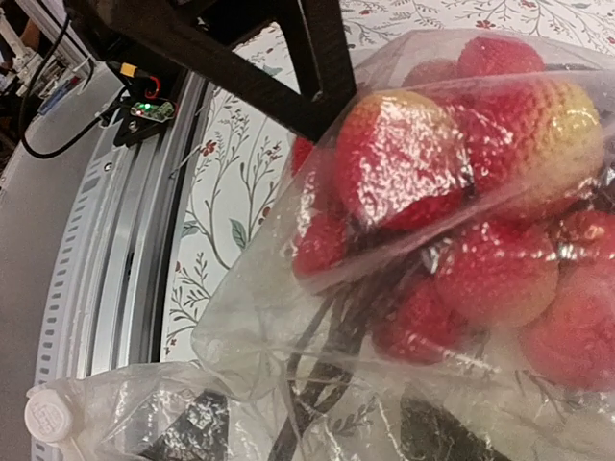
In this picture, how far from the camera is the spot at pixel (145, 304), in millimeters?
191 millimeters
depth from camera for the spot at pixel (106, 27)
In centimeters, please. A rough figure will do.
21 centimeters
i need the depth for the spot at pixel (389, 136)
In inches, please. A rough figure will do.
3 inches
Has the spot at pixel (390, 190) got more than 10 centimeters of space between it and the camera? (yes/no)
no
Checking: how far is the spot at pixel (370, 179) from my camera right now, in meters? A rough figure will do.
0.08 meters
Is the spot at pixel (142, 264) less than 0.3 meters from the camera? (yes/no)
yes
